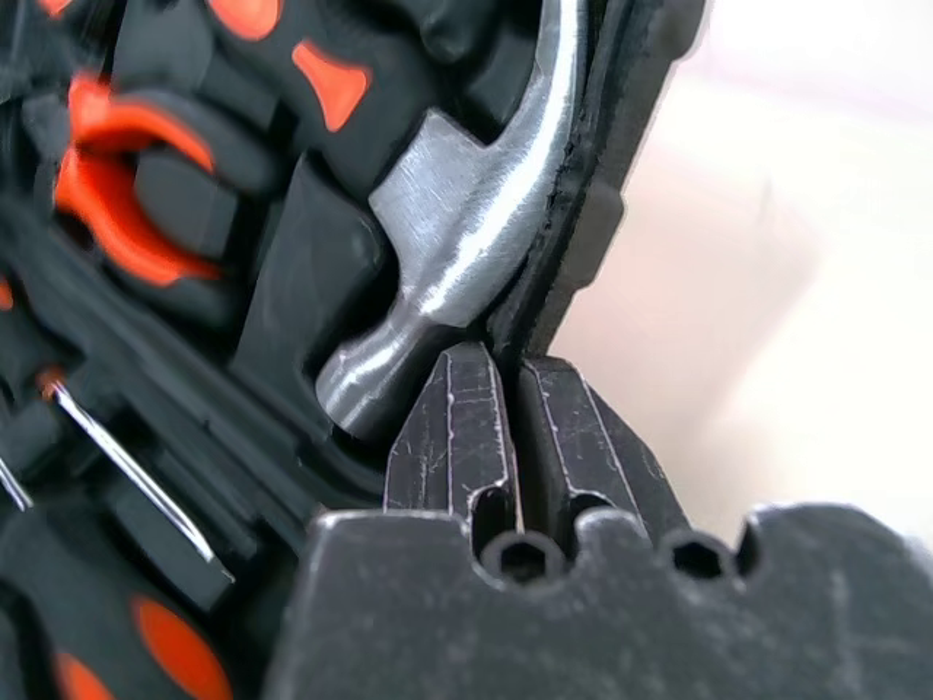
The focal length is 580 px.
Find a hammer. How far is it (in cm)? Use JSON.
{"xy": [467, 248], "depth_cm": 8.6}
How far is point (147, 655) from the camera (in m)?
0.101
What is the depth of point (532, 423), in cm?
7.1
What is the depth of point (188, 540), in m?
0.102
